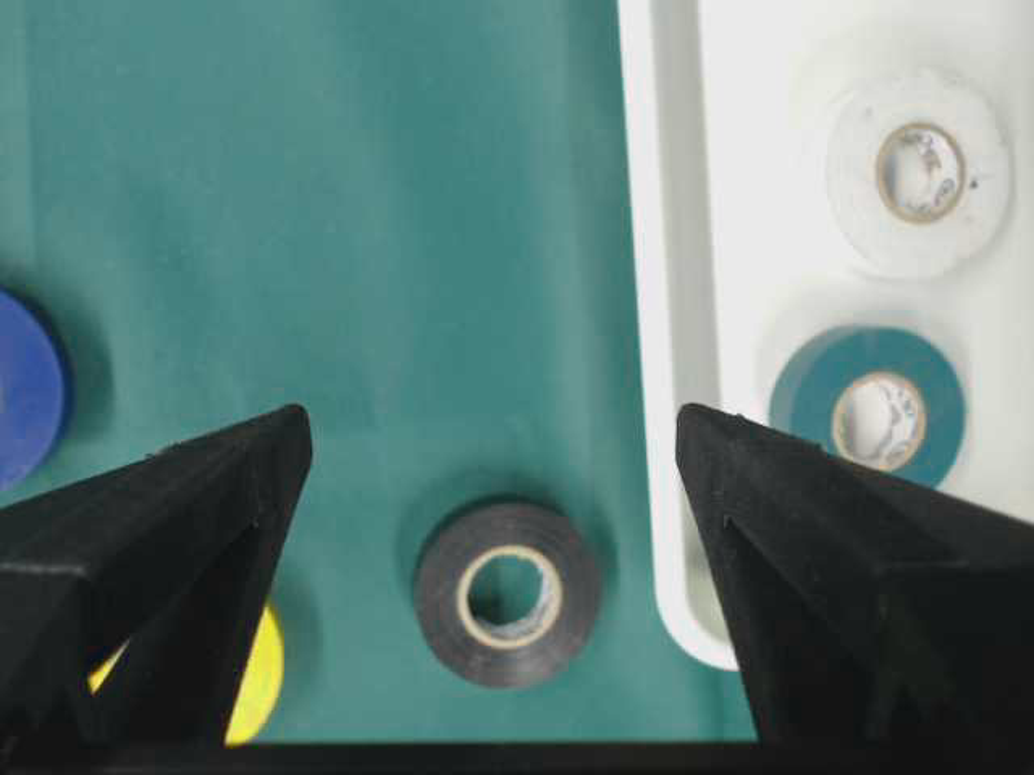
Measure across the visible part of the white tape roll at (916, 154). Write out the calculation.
Real size ≈ 7.1 cm
Opposite edges: (887, 82), (949, 267)
Size in the image = √((949 - 887)² + (267 - 82)²) = 195 px
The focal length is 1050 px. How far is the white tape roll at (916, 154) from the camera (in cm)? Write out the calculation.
Depth = focal length × real size / size in the image = 1050 × 7.1 / 195 = 38.2 cm
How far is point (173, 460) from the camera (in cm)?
12.2
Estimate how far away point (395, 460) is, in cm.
37.2
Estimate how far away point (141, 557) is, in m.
0.102
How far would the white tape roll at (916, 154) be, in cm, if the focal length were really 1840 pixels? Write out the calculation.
Depth = focal length × real size / size in the image = 1840 × 7.1 / 195 = 67.0 cm
